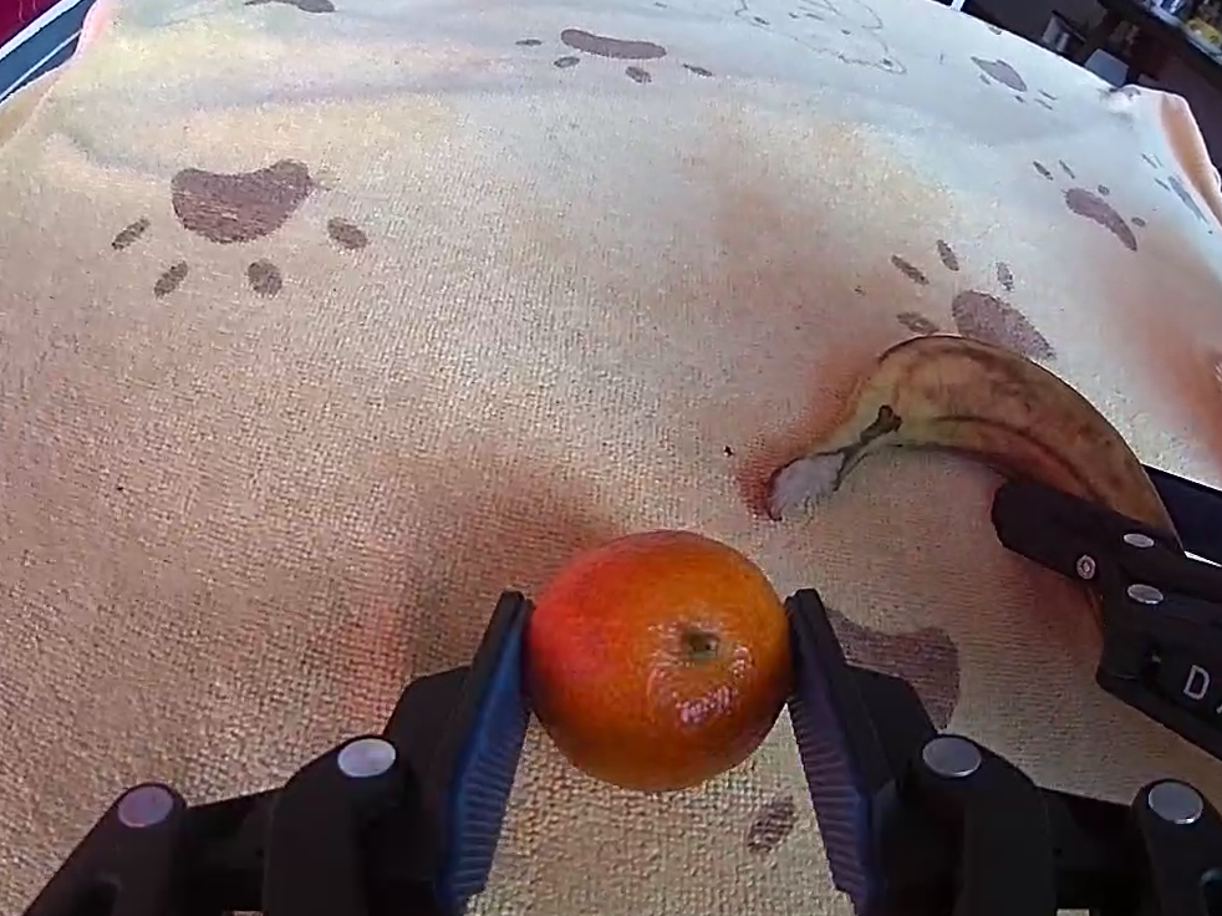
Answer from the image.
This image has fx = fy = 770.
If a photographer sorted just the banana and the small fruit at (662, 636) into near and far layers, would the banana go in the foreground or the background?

the background

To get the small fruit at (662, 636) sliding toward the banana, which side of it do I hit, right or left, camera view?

left

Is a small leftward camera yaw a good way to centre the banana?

no

